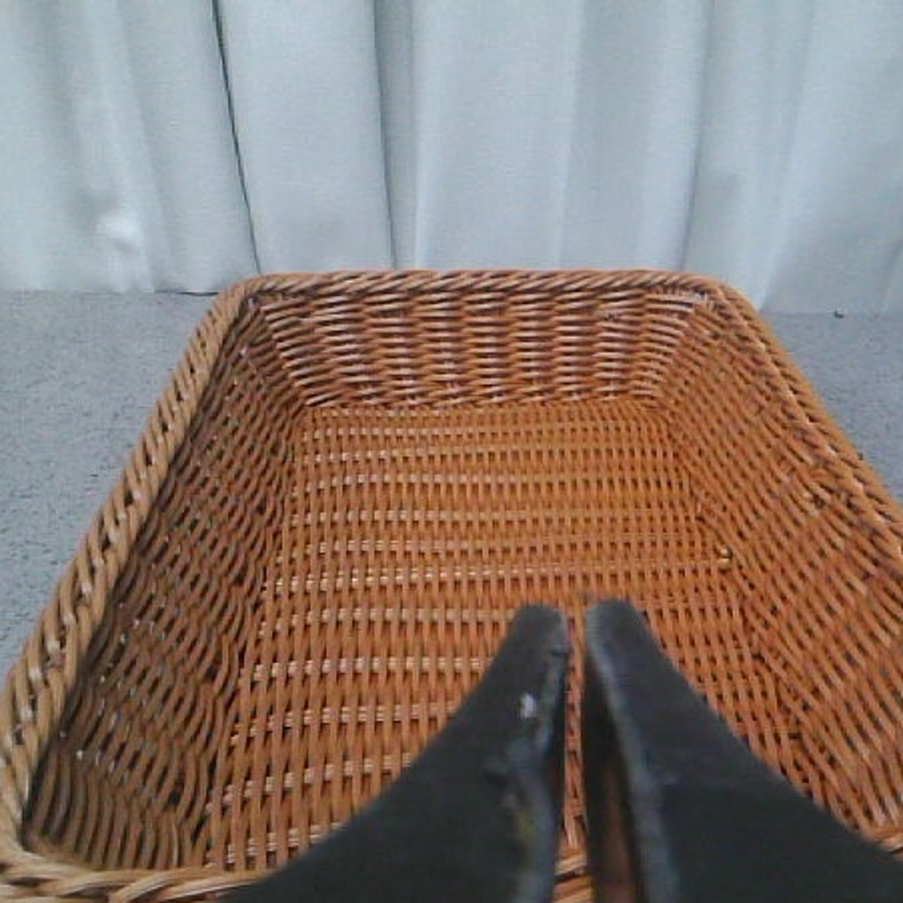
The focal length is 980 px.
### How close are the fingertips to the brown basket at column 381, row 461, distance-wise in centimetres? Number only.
32.2

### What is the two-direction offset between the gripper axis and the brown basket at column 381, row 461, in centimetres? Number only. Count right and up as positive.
[-7.8, -8.6]

